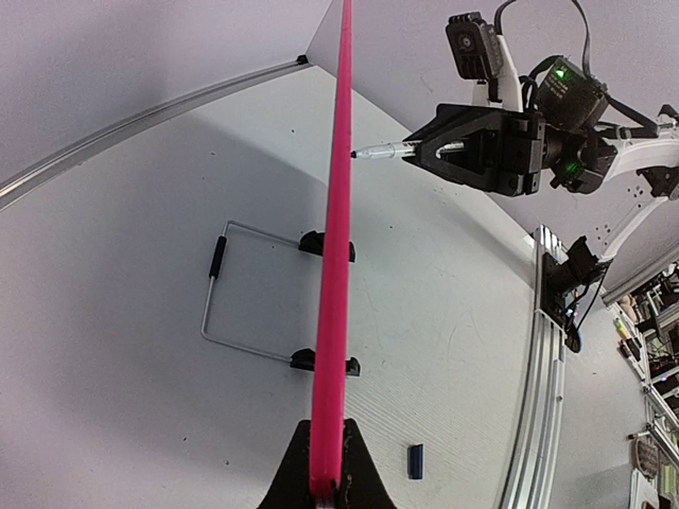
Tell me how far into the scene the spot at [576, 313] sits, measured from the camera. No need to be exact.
It's about 27 in away.
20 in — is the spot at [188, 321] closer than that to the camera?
yes
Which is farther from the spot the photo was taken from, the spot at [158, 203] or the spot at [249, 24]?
It's the spot at [249, 24].
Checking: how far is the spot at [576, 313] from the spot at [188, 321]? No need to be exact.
Somewhere around 31 in.
